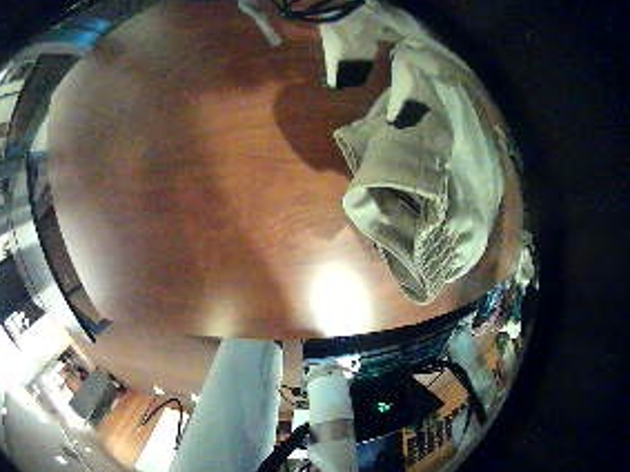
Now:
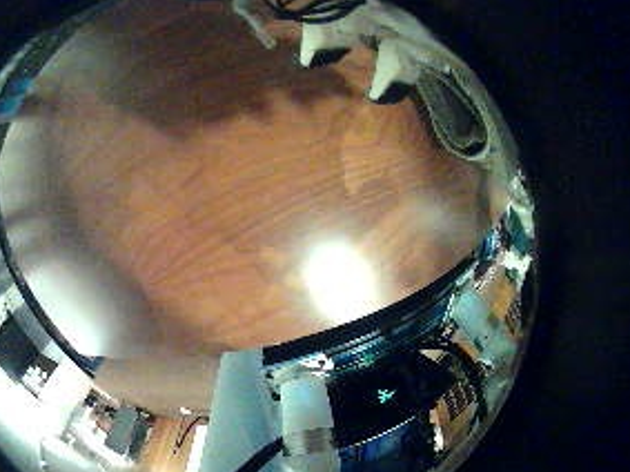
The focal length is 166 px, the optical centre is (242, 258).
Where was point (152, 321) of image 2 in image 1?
[256, 298]
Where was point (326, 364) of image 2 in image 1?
[356, 365]
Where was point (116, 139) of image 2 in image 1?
[315, 125]
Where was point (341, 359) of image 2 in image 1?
[365, 364]
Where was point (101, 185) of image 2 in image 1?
[279, 156]
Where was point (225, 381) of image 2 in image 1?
[222, 370]
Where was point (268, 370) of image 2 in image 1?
[307, 363]
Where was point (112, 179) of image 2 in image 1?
[297, 157]
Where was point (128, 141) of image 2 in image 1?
[327, 135]
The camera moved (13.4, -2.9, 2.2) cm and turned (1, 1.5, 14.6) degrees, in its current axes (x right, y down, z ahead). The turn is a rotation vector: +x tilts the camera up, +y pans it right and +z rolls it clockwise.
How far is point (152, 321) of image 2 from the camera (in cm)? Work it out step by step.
Same point in image 1: (256, 298)
Lens distortion: too large to triangulate
Depth by eye ≈ 18.0 cm
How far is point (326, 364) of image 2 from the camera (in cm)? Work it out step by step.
Same point in image 1: (356, 365)
Lens distortion: too large to triangulate
Depth by eye ≈ 26.1 cm
